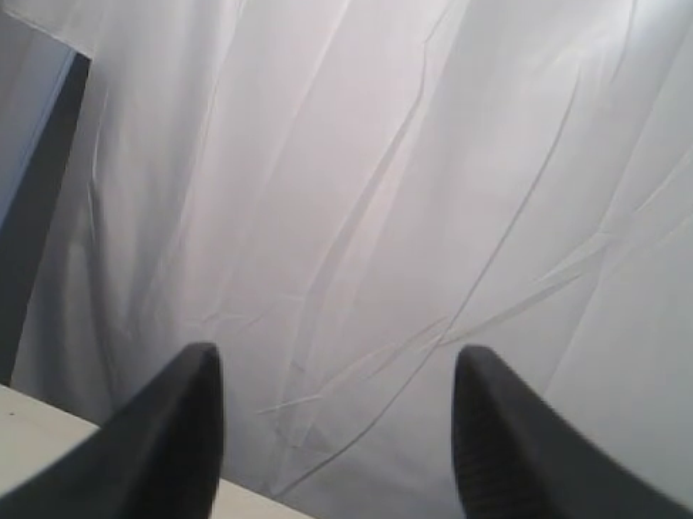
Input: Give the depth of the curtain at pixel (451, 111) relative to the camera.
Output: 80.8 centimetres.
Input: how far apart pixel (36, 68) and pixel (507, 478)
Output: 104.0 centimetres.
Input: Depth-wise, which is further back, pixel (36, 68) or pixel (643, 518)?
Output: Pixel (36, 68).
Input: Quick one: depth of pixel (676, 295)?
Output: 84.5 centimetres.
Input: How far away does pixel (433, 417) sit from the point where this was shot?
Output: 88.3 centimetres.
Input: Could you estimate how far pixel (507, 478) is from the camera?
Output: 9.2 centimetres.
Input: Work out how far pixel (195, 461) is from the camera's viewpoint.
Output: 10.1 centimetres.
